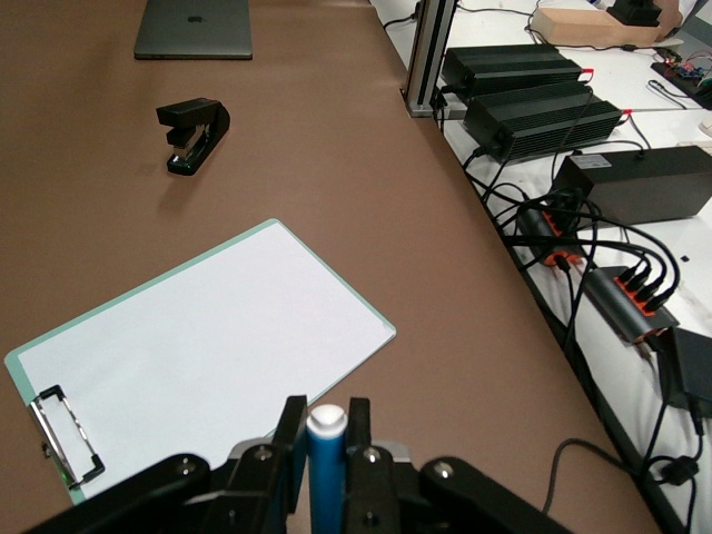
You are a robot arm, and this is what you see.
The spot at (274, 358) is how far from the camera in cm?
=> 42.2
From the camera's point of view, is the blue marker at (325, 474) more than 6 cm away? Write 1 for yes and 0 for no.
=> 1
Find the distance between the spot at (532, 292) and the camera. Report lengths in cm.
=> 52.8
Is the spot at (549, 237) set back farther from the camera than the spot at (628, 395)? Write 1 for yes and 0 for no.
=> 1
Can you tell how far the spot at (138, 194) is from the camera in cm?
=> 55.5
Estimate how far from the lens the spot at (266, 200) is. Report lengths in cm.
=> 57.1
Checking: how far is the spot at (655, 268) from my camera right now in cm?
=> 52.9
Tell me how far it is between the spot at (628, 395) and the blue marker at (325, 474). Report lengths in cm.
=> 42.5
